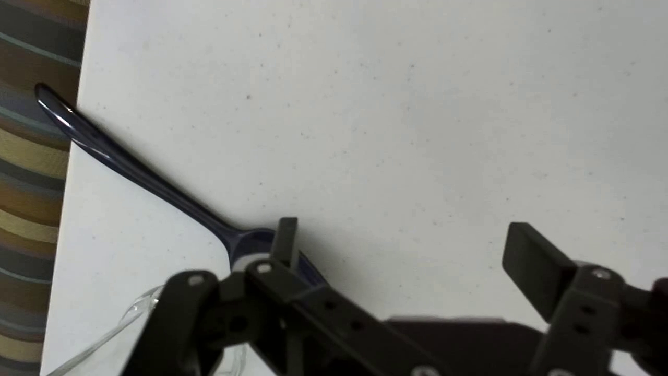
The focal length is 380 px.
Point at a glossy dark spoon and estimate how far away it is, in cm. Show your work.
Location: (244, 242)
Edge pixels: (55, 124), (258, 253)
Size in the image = √((258 − 55)² + (253 − 124)²) = 241 px
Actual size ≈ 15.1 cm
Depth = focal length × actual size / size in the image = 380 × 15.1 / 241 = 23.8 cm
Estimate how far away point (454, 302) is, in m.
0.222
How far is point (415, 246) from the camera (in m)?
0.217
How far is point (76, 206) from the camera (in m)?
0.255
